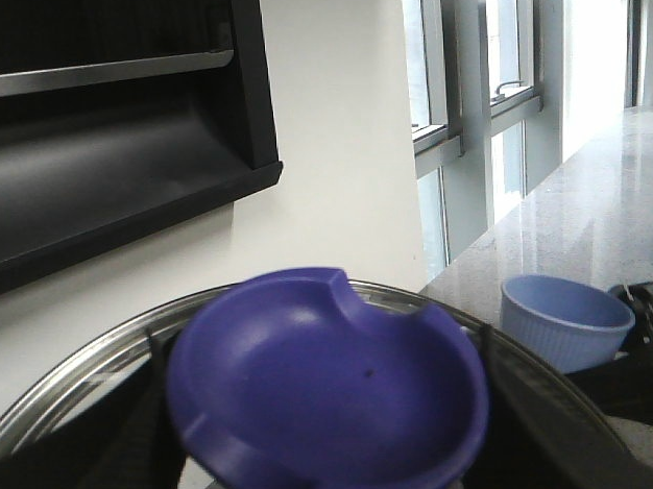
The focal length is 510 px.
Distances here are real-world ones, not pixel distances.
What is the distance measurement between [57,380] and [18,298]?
0.272 m

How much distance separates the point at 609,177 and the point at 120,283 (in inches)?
51.03

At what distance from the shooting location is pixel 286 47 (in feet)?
1.820

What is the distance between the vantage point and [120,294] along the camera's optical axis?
0.451 metres

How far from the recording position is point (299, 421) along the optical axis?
10.0cm

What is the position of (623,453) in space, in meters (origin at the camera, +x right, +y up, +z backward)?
(0.042, -0.030, -0.075)

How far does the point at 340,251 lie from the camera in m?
0.703

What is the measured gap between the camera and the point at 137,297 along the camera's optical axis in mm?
464

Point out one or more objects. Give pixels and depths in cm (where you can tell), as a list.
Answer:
- blue-violet knob (328,384): 10.7 cm
- speckled stone counter (588,196): 122.7 cm
- pale blue ribbed cup (564,321)

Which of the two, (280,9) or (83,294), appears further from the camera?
(280,9)

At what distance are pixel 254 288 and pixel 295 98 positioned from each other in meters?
0.496

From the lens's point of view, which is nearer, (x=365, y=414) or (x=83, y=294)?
(x=365, y=414)

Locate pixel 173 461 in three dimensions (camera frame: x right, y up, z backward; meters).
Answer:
(-0.030, -0.043, -0.104)

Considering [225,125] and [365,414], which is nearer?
[365,414]

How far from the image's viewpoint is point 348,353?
0.113 metres

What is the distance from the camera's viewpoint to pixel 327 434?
99 millimetres

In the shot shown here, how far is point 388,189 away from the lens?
772 millimetres

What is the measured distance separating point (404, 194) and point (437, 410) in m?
0.726
